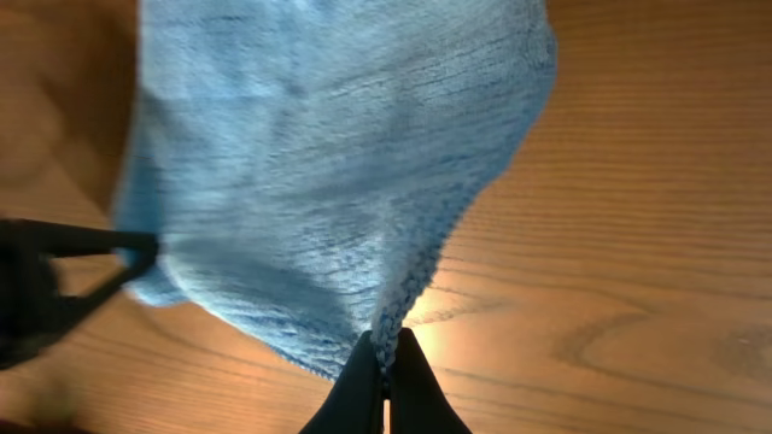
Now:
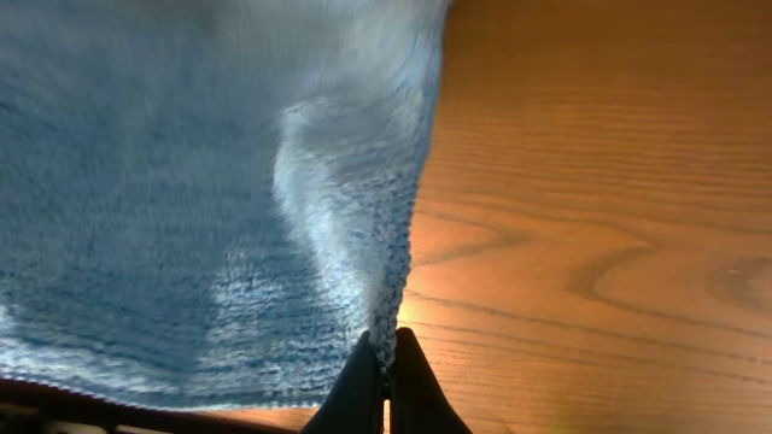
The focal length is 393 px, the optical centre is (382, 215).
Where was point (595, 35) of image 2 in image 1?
[569, 87]
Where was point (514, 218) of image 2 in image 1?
[489, 284]
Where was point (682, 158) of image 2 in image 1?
[677, 219]
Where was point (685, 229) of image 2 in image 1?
[684, 296]
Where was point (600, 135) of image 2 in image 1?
[580, 196]
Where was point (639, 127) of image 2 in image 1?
[626, 186]
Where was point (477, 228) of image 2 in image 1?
[449, 294]
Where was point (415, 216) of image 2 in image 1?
hidden
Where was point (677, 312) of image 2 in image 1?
[677, 382]
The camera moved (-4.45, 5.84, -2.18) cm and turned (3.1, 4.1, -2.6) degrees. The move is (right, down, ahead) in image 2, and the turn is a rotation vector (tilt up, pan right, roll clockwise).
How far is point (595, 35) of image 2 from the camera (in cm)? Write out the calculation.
Match in image 1: (569, 87)
Lens distortion: small
Corrected for the turn = (569, 87) rotated by (-3.1, -4.1, 2.6) degrees = (538, 121)
Parallax in y = 121 - 35 = 86 px
Pixels from centre = 121 - 215 = -94 px
Depth = (focal length · move down - pixels from centre · move ahead) / parallax = (393 · 5.84 - (-94) · (-2.18)) / 86 = (2295.12 - 204.92) / 86 = 2090.2 / 86 = 24.3 cm
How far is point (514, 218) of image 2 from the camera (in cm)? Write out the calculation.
Match in image 1: (489, 284)
Lens distortion: small
Corrected for the turn = (489, 284) rotated by (-3.1, -4.1, 2.6) degrees = (457, 309)
Parallax in y = 309 - 218 = 91 px
Pixels from centre = 309 - 215 = 94 px
Depth = (focal length · move down - pixels from centre · move ahead) / parallax = (393 · 5.84 - 94 · (-2.18)) / 91 = (2295.12 - (-204.92)) / 91 = 2500.04 / 91 = 27.5 cm
